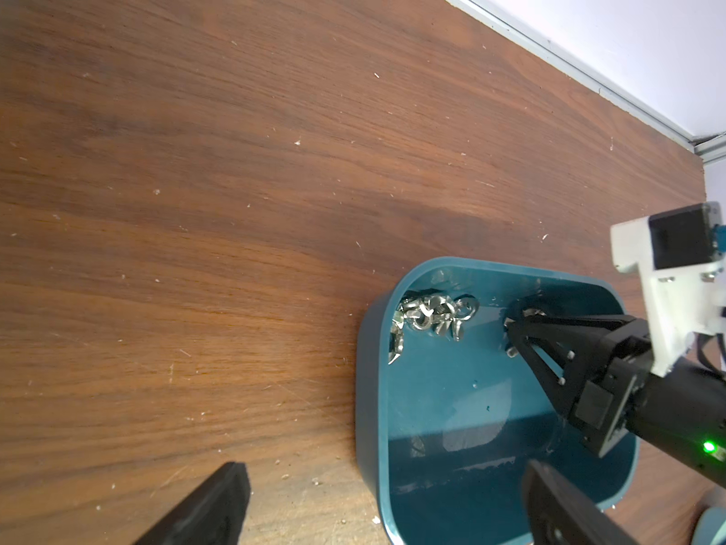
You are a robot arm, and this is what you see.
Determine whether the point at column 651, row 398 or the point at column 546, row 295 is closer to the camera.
The point at column 651, row 398.

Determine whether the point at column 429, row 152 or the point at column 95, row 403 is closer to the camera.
The point at column 95, row 403.

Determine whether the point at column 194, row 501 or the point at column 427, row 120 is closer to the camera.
The point at column 194, row 501.

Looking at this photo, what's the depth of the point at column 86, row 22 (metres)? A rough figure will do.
Approx. 0.19 metres.

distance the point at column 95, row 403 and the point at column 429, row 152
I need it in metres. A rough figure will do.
Approx. 0.28 metres.

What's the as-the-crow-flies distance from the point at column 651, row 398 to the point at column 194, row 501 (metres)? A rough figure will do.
Approx. 0.24 metres.

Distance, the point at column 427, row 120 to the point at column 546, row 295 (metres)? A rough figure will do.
Approx. 0.18 metres.

